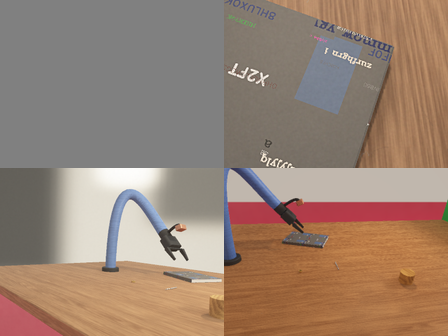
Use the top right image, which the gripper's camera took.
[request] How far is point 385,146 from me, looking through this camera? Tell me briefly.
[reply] Close to 0.222m.
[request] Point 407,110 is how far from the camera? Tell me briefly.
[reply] Depth: 0.232m.
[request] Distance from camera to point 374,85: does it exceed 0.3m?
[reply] No.
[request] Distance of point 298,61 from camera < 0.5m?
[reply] Yes.
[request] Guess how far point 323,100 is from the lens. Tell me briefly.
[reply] 0.212m, roughly.
